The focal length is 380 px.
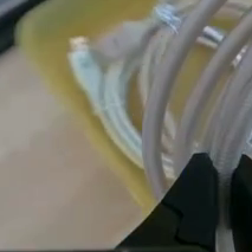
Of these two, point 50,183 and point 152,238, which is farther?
point 50,183

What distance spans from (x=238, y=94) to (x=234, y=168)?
0.02m

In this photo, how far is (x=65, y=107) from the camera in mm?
300

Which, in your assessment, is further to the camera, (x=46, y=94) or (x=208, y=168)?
(x=46, y=94)

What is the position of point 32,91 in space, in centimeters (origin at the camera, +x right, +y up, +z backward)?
(-6.9, 2.6, -29.9)

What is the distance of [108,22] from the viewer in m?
0.29

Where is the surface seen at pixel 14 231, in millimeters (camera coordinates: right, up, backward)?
(-78, -75, -294)

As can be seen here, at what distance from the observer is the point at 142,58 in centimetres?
26.7

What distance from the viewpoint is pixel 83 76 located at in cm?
28.3

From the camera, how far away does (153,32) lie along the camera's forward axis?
0.26m

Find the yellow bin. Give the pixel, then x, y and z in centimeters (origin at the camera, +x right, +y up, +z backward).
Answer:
(64, 26), at (-4.2, 6.9, -26.9)

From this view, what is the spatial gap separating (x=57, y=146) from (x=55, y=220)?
0.06 m

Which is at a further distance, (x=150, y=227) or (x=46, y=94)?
(x=46, y=94)

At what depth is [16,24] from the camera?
288 mm

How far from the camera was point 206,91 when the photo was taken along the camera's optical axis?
4.32 inches

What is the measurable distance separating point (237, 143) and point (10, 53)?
0.24 m

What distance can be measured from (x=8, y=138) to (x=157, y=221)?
245mm

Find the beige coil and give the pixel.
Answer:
(207, 135)

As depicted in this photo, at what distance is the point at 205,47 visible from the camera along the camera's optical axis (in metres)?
0.29
